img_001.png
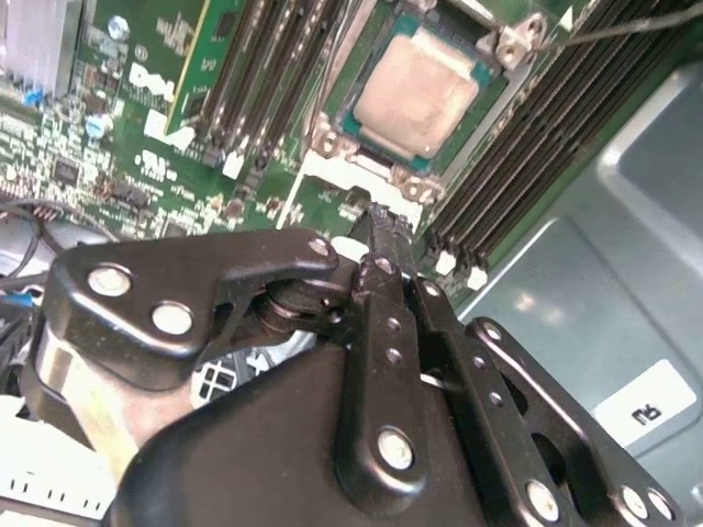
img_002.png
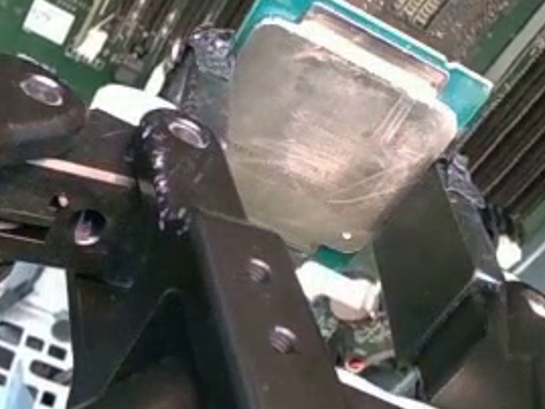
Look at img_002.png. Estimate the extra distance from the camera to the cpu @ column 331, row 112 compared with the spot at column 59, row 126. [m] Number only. 0.042
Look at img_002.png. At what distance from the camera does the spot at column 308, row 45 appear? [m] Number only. 0.135
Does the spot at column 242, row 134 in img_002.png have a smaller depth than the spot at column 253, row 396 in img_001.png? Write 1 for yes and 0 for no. 0
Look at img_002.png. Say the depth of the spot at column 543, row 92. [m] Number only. 0.262
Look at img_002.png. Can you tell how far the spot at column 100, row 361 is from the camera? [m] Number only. 0.100
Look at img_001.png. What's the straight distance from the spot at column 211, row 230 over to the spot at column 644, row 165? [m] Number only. 0.207
